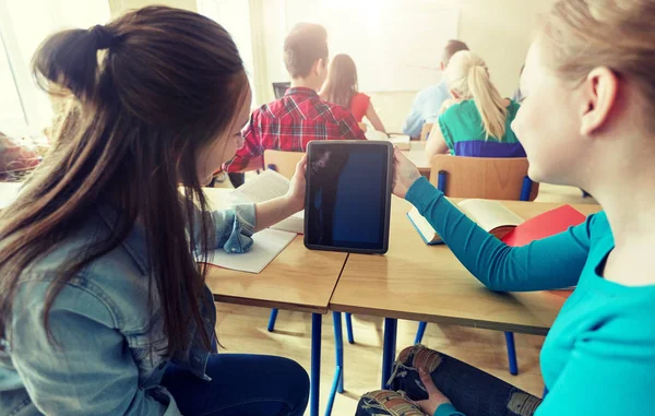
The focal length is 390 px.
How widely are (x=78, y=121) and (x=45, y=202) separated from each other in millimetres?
118

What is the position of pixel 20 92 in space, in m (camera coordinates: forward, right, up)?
(2.52, -1.97, 0.74)

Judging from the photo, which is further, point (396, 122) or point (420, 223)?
point (396, 122)

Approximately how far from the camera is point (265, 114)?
1.83 m

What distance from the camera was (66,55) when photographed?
1.66 feet

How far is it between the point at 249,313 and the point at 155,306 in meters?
1.36

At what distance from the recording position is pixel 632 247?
51 cm

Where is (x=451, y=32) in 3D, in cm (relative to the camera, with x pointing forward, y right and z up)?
(478, 151, 214)

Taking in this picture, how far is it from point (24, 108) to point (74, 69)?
2669 millimetres

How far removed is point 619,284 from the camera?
49 centimetres

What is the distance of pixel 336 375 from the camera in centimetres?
144

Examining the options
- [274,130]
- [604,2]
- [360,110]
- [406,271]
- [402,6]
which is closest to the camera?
[604,2]

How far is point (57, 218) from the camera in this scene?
0.51m

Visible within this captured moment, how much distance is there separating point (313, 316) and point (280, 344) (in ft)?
2.59

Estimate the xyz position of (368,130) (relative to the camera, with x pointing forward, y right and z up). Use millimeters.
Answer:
(2771, 289, 547)

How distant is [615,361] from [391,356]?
716 millimetres

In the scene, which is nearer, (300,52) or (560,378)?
(560,378)

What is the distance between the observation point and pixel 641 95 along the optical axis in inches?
17.0

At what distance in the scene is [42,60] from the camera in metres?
0.51

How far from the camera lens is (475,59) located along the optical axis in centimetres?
204

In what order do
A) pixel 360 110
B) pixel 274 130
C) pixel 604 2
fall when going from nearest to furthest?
pixel 604 2
pixel 274 130
pixel 360 110

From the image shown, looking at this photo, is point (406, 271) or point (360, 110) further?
point (360, 110)

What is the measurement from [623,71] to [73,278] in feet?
2.30
